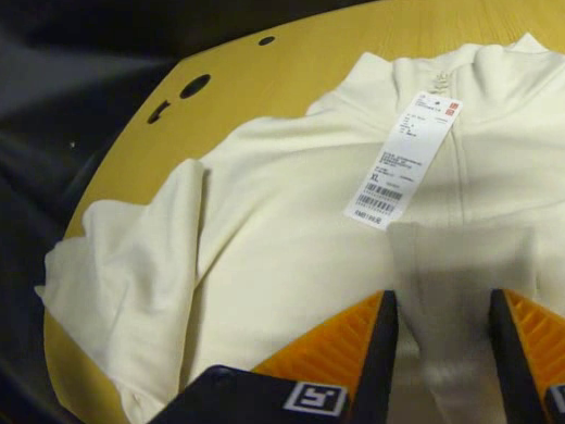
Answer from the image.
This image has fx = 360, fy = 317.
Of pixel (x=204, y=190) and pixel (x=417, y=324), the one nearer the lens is pixel (x=417, y=324).
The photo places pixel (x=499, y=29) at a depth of 24.6 centimeters.
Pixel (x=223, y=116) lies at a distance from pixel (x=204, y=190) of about 12.6 centimeters.
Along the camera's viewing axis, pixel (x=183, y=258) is 23.8 centimeters out.
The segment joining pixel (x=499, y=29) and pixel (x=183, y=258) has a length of 36.2 centimeters.
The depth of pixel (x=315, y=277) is 20.0 centimeters.
